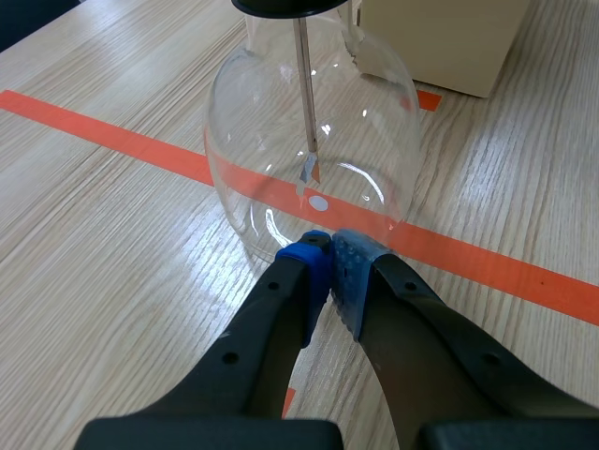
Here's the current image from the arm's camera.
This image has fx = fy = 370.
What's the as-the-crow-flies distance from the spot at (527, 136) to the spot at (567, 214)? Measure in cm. 6.1 centimetres
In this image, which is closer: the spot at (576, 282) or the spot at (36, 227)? the spot at (576, 282)
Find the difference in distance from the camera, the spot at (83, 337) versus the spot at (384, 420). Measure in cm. 2.8 centimetres
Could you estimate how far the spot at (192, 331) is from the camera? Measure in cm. 17.0 centimetres
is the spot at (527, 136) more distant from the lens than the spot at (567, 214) yes
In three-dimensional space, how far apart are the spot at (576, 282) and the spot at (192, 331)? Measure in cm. 18.0 centimetres
